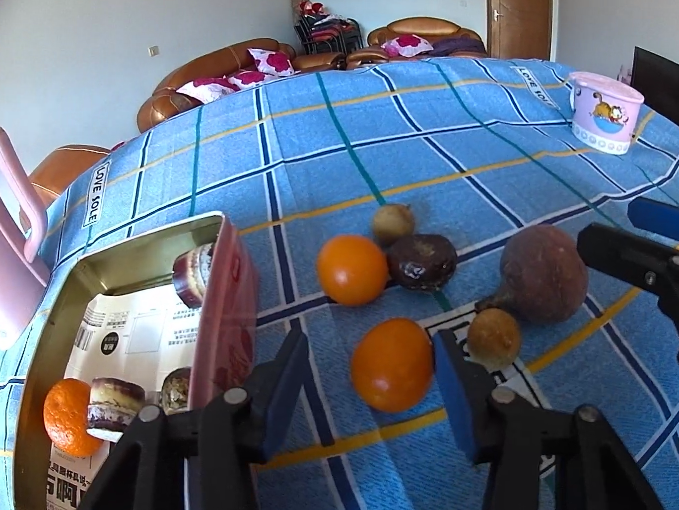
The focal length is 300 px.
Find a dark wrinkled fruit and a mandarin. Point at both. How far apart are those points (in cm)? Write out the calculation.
Dark wrinkled fruit: at (423, 262), depth ≈ 14.7 cm
Mandarin: at (392, 359), depth ≈ 10.5 cm
Offset across the image ≈ 3.9 cm
Depth offset = 14.7 − 10.5 = 4.2 cm
Straight-line distance = √(offset across the image² + depth offset²) = √(3.9² + 4.2²) = 5.7 cm
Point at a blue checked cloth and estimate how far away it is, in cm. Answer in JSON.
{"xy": [302, 157], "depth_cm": 26.2}
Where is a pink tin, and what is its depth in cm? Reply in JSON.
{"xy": [605, 105], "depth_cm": 23.0}
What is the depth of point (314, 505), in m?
0.09
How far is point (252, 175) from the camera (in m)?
0.25
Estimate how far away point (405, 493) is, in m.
0.09
